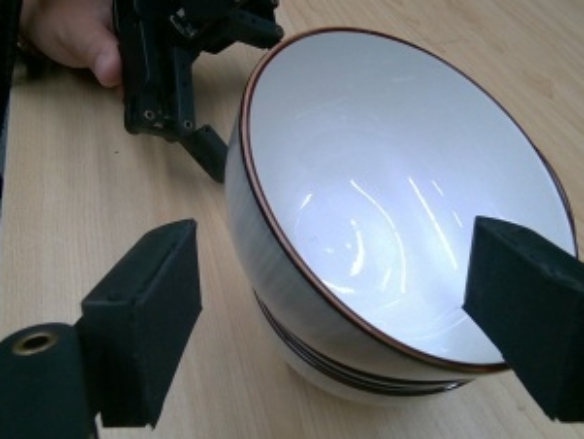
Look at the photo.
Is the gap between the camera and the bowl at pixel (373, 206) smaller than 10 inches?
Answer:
Yes
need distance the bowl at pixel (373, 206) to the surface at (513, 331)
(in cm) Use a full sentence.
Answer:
Measured point to point, the bowl at pixel (373, 206) and the surface at (513, 331) are 9.5 centimetres apart.
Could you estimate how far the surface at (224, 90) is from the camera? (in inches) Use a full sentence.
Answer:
The distance from the camera to the surface at (224, 90) is 12.6 inches.
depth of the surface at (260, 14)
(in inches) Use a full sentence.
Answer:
The distance from the camera to the surface at (260, 14) is 11.2 inches.
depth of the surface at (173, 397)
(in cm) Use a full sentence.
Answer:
The surface at (173, 397) is at a depth of 19.4 centimetres.
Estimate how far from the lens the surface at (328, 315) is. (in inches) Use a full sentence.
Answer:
Along the camera's viewing axis, the surface at (328, 315) is 4.1 inches out.
